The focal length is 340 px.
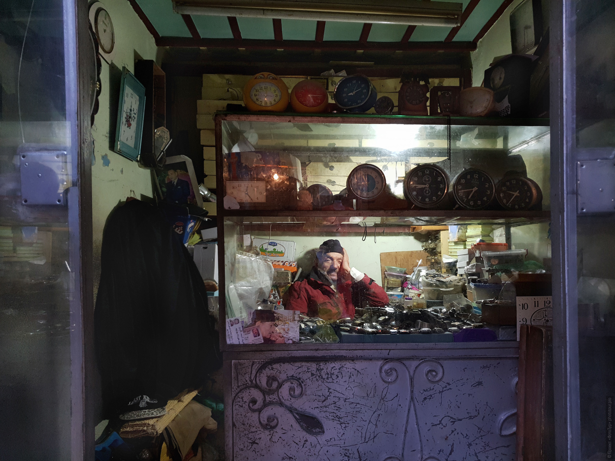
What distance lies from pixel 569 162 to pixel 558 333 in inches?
24.0

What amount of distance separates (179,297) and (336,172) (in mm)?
1506

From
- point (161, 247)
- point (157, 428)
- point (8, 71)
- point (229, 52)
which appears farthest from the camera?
point (229, 52)

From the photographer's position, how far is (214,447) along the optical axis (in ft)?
8.40

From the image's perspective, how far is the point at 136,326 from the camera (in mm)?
2449

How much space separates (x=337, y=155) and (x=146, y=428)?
2.06 metres

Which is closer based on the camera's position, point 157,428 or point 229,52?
point 157,428

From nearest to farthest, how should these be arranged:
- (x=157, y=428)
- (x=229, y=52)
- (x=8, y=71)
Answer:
(x=8, y=71), (x=157, y=428), (x=229, y=52)

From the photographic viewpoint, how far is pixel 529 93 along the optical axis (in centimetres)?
225

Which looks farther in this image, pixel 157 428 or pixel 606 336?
pixel 157 428

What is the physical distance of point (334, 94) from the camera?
87.4 inches

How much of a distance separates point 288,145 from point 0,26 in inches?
56.6

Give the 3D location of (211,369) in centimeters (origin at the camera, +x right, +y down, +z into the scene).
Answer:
(-78, 112, 276)

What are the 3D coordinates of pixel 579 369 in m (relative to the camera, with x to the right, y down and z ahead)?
(0.96, 0.49, 1.21)

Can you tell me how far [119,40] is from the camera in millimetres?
2746

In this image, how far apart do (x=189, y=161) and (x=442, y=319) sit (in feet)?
8.72

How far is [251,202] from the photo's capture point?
7.07 ft

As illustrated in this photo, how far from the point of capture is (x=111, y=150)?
2.61 meters

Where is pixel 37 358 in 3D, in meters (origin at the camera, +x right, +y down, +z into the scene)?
(-0.94, 0.44, 1.19)

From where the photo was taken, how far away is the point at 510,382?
2100mm

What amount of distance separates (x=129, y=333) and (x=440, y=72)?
389 cm

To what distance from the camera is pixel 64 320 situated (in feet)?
3.81

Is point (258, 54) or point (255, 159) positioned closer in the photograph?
point (255, 159)
